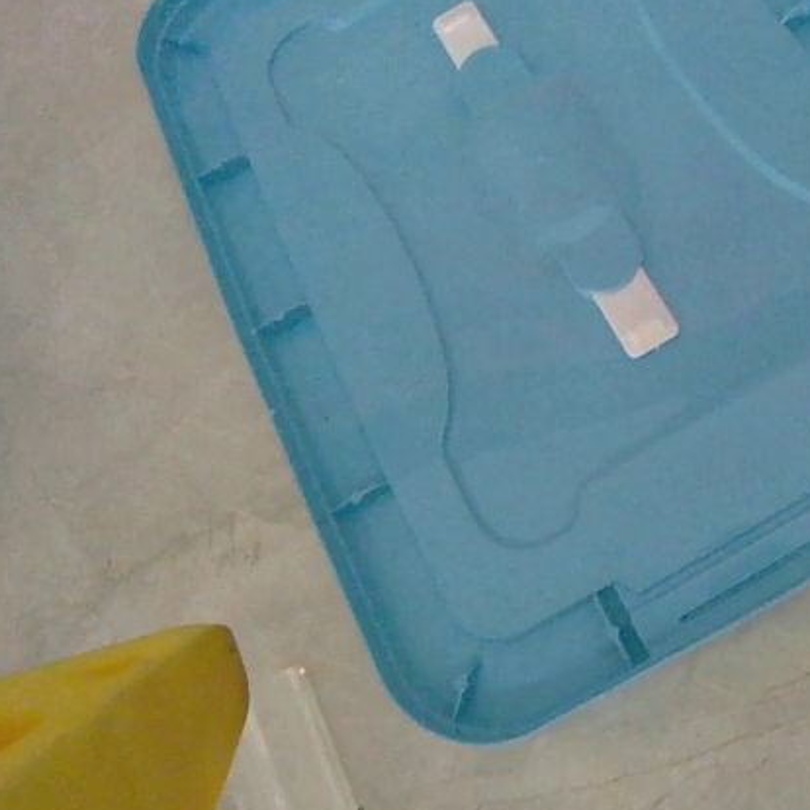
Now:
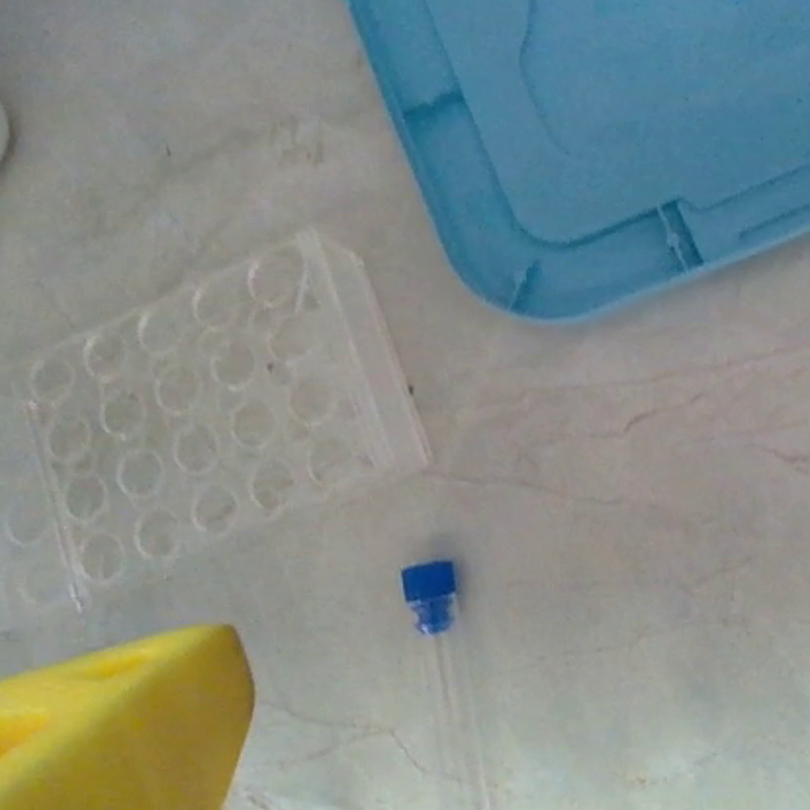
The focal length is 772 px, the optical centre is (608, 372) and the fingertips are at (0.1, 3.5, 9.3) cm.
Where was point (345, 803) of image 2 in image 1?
out of view
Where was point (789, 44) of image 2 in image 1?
[707, 408]
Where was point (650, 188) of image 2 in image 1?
[587, 573]
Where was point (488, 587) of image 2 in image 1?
out of view
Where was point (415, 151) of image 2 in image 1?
[346, 552]
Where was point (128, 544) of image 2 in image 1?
out of view
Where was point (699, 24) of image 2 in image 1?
[615, 395]
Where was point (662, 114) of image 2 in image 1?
[590, 492]
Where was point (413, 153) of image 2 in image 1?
[343, 558]
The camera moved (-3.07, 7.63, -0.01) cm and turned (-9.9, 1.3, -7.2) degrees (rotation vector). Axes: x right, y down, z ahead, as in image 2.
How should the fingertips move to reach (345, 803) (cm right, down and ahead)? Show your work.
Match in image 1: out of view, so can't triangulate
Depth by eye: about 23.6 cm
Right of the camera: about -8.2 cm
Down from the camera: about 13.3 cm
From the fingertips = (right, down, depth) - fingertips = (-8.2, 13.3, 23.6) - (0.1, 3.5, 9.3) = (-8.3, 9.8, 14.3) cm
Between the fingers? no
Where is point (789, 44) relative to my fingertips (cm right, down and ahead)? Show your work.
Match in image 1: (707, 408)
Lens distortion: small
Without the rotation = (707, 408) rotated by (9.9, -1.3, 7.2) degrees = (693, 286)
Parallax in y = 286 - 44 = 242 px
Pixels from centre = 286 - 372 = -86 px
Depth = (focal length * move down - pixels from centre * move ahead) / parallax = (772 * 7.63 - (-86) * (-0.01)) / 242 = (5890.36 - 0.86) / 242 = 5889.5 / 242 = 24.3 cm
Right of the camera = (x - centre x) * depth / focal length = (789 - 608) * 24.3 / 772 = 5.7 cm
Down from the camera = (y - centre y) * depth / focal length = (44 - 372) * 24.3 / 772 = -10.3 cm
From the fingertips = (right, down, depth) - fingertips = (5.7, -10.3, 24.3) - (0.1, 3.5, 9.3) = (5.6, -13.8, 15.0) cm
Between the fingers? no
